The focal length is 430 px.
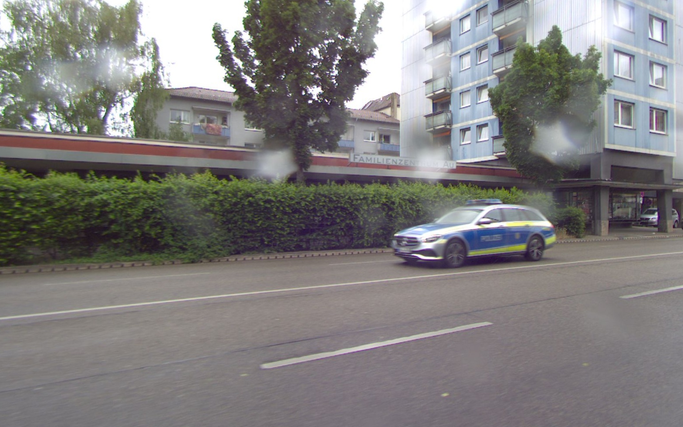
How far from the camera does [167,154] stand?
14764 mm

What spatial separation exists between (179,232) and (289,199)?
3.47 meters

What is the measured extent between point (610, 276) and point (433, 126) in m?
27.5

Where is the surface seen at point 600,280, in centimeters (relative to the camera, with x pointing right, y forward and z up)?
(495, 811, -123)

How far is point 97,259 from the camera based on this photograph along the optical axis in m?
11.4

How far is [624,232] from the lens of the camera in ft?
77.0

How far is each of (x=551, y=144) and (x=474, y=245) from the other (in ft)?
42.7

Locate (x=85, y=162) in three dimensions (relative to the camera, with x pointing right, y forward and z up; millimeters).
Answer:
(-8493, 14431, 1643)

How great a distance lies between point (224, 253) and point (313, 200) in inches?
133

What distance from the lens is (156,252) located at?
40.4 feet

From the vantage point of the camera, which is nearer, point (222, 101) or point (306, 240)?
point (306, 240)

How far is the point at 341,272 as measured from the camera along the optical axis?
29.6 feet

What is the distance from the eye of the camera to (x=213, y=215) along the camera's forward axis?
43.0 feet

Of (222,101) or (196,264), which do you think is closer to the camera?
(196,264)

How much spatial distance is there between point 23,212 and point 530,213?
12.9 meters

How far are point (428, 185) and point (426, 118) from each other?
1812 cm

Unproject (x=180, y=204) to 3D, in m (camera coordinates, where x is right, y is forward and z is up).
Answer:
(-4.66, 12.54, 0.26)

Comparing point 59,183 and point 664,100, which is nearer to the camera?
point 59,183

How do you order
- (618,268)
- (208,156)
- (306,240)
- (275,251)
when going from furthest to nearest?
(208,156), (306,240), (275,251), (618,268)

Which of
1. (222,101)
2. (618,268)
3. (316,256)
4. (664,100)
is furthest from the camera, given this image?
(222,101)

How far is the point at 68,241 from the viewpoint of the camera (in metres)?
11.7

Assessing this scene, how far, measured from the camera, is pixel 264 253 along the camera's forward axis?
13.4 metres

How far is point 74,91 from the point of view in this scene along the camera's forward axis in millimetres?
29388
